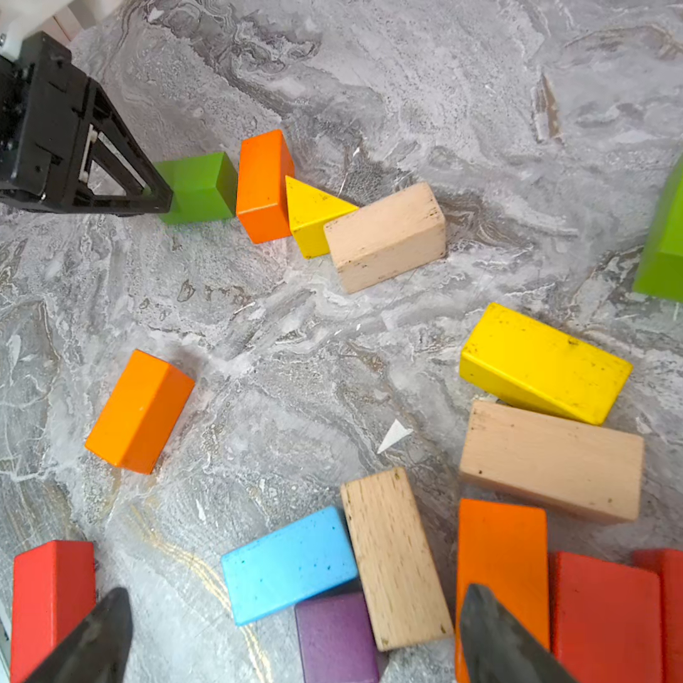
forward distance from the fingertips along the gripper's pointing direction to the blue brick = 0.06 m
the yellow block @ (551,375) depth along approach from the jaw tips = 0.09 m
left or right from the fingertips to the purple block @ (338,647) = right
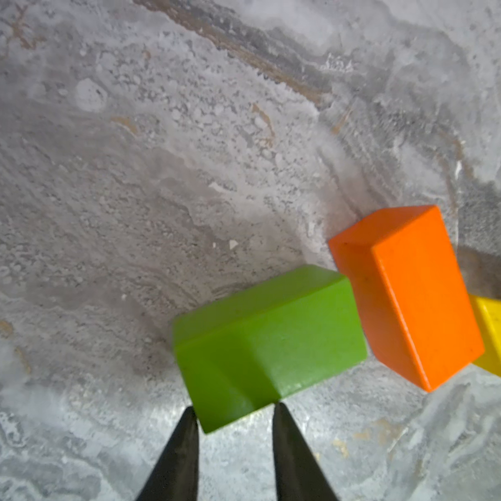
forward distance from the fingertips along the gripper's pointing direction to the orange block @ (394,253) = 0.02 m
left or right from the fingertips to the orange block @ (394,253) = right
